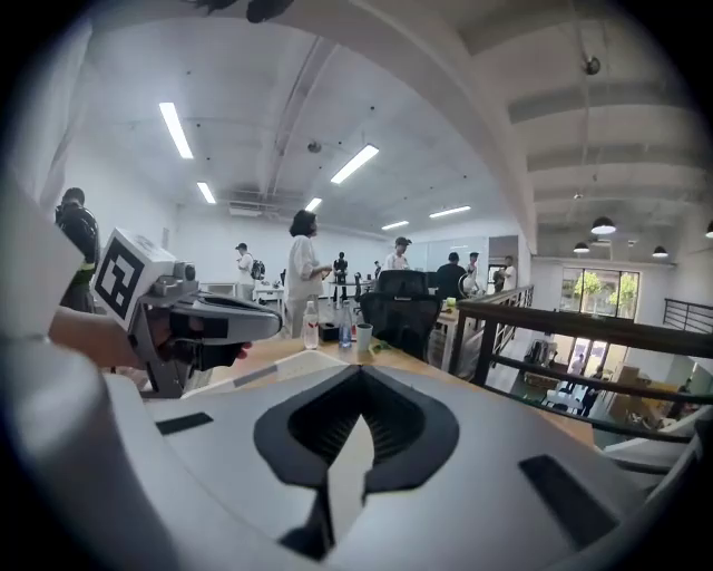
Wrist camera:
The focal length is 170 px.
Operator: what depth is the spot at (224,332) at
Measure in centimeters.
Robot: 12.3 centimeters from the camera.
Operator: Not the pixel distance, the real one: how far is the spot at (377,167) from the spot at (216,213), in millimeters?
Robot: Looks like 4773 millimeters.
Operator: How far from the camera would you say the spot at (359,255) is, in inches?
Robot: Depth: 241.3 inches.
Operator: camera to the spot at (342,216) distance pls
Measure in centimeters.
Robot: It's about 561.9 centimeters away.
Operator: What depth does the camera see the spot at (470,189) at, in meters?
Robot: Depth: 3.798 meters.
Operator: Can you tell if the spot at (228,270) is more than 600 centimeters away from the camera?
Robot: No
